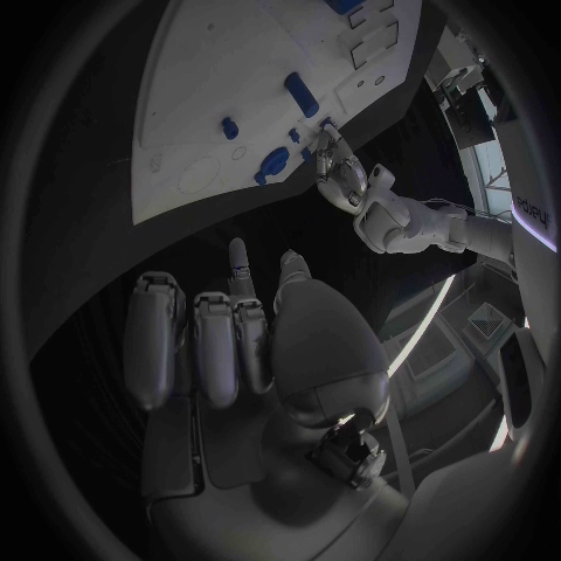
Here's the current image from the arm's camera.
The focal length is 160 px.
does the surface at (172, 139) sit further than 17 cm away from the lens
Answer: No.
How far away does the surface at (272, 153) sit from the point where this was shot?
Answer: 24.2 cm.
As seen in the photo, which lies farther from the camera: the surface at (215, 149) or the surface at (305, 122)?
Answer: The surface at (305, 122).
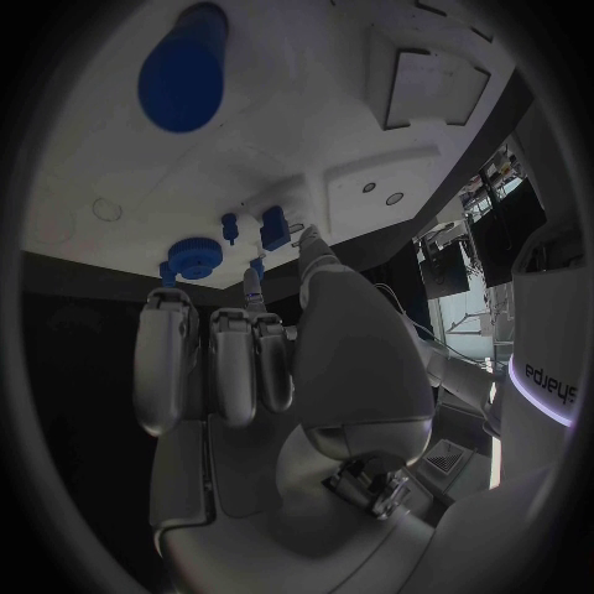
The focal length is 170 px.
does the surface at (155, 193) sit further than 5 cm away from the lens
Answer: Yes.
How far away does the surface at (306, 131) sit from the point where this was shot?
Answer: 8.1 cm.
As seen in the photo, which lies farther from the camera: the surface at (402, 223) or the surface at (201, 140)?
Answer: The surface at (402, 223).
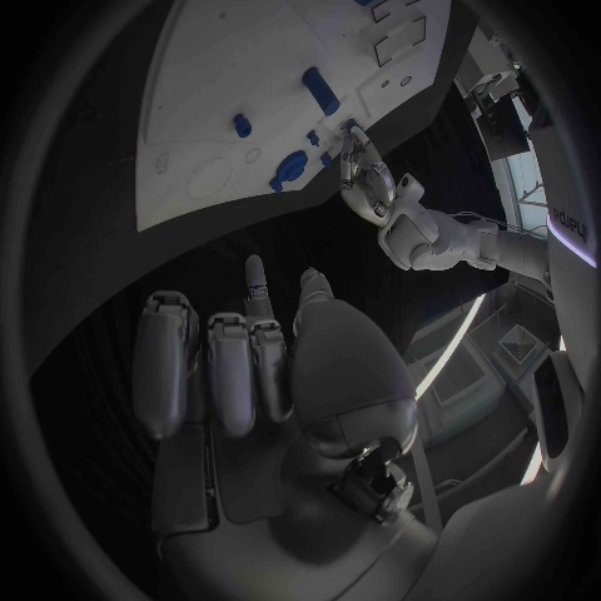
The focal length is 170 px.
does the surface at (323, 153) sit further than 60 cm away from the lens
Answer: No.
How far away does the surface at (338, 114) sit from the point where this was shot?
Answer: 18.3 cm.
